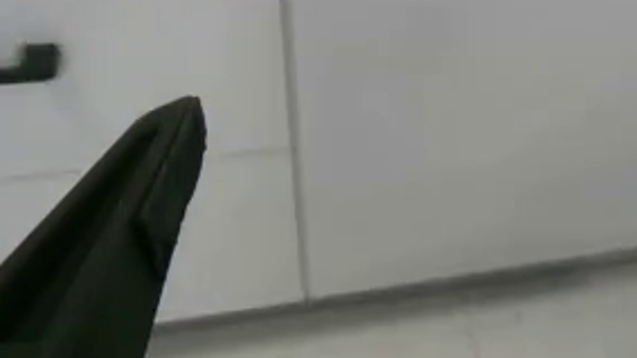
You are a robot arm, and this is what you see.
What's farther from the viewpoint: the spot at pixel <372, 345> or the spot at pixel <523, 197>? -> the spot at pixel <372, 345>
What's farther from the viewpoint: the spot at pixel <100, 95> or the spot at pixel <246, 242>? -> the spot at pixel <246, 242>
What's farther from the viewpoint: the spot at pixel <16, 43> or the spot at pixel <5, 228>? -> the spot at pixel <5, 228>
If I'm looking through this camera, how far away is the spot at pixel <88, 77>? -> ~49.2 cm
